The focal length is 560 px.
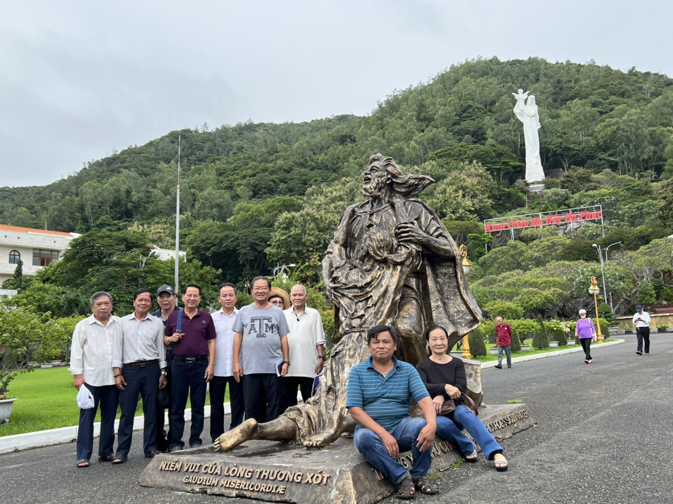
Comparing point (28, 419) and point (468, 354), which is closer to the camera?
point (28, 419)

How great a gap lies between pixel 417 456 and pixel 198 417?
8.83 feet

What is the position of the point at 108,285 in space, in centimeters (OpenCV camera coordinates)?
(-1053, 155, 2562)

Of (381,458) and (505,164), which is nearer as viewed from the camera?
(381,458)

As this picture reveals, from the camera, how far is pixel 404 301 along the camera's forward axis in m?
5.54

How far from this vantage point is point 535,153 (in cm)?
7614

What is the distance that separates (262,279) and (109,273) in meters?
22.7

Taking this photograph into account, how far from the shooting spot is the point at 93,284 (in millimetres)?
26088

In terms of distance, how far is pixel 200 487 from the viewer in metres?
3.92

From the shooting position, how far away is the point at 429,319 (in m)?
5.81

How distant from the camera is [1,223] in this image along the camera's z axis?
7529cm

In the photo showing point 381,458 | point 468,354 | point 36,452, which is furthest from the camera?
point 468,354

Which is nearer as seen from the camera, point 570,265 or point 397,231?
point 397,231

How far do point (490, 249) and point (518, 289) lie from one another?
2302 centimetres

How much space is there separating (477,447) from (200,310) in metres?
2.96

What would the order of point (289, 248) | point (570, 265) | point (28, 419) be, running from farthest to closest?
point (289, 248), point (570, 265), point (28, 419)

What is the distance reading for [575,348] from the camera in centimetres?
2149

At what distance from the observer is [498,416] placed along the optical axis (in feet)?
17.6

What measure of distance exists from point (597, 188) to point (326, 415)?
238 feet

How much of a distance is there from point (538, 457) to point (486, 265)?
1908 inches

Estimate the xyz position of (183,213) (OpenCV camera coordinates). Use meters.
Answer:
(-21.42, -5.36, 77.68)

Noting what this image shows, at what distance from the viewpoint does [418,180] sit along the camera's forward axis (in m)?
6.05

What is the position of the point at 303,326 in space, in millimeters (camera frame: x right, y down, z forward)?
(-346, 789, 5867)
